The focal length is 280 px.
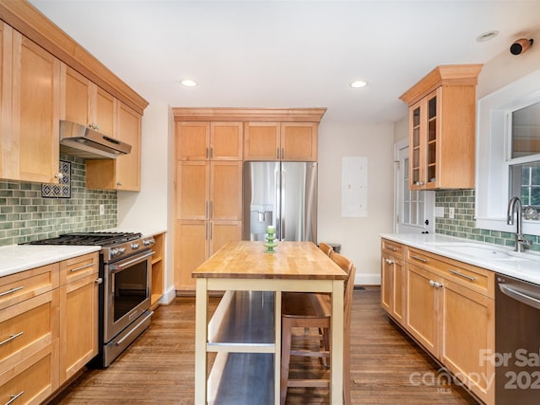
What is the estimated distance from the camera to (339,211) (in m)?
4.28

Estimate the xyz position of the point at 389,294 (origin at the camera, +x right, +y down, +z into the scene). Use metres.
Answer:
(1.24, 0.95, 2.83)

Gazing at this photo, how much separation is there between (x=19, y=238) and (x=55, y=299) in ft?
2.62

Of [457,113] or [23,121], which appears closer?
[23,121]

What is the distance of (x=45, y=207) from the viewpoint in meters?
2.35

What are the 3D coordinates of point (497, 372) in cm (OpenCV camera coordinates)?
(123, 92, 148)

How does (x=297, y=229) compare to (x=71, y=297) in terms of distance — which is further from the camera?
(x=297, y=229)

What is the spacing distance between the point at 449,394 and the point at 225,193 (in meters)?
2.91

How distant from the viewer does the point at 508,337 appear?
1.42 meters

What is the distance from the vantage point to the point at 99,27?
1.91 meters

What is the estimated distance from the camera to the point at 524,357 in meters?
1.33

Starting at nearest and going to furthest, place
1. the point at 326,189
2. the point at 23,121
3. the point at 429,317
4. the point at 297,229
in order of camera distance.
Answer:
1. the point at 23,121
2. the point at 429,317
3. the point at 297,229
4. the point at 326,189

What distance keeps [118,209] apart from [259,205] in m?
1.76

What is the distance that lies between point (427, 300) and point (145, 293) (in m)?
2.51

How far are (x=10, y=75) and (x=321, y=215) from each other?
365 centimetres

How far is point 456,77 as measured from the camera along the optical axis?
2.42 m

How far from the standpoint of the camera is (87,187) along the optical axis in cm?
287

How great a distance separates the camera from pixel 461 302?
176cm

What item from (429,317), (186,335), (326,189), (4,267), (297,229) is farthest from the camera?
(326,189)

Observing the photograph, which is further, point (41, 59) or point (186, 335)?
point (186, 335)

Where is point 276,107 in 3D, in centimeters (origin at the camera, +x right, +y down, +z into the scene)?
(9, -121, 352)

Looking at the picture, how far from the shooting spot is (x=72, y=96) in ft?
7.25

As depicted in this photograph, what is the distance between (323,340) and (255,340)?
781 mm
